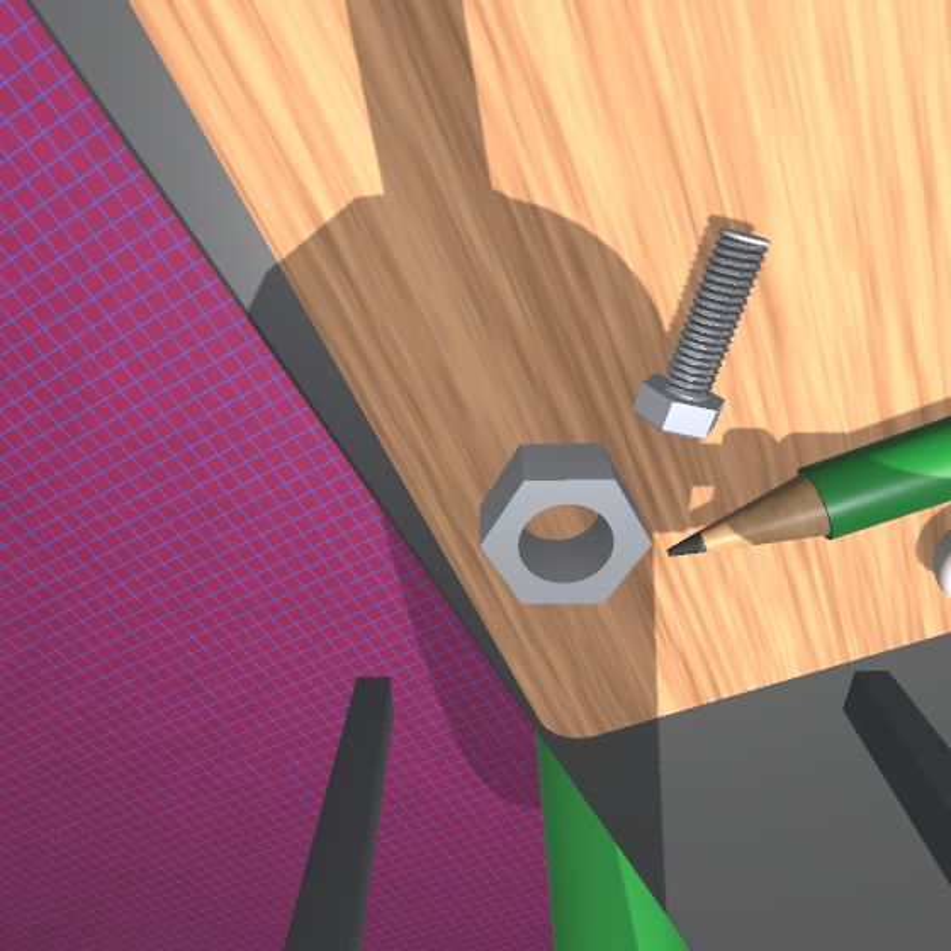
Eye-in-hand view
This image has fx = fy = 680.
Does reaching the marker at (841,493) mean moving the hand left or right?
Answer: right
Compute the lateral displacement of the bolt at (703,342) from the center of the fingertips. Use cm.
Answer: 1.9 centimeters right
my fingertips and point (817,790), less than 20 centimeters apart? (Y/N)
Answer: Y
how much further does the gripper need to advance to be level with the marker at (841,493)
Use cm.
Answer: roughly 4.0 centimeters
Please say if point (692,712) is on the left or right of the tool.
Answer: right
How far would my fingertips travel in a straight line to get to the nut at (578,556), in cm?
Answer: roughly 4.8 centimeters
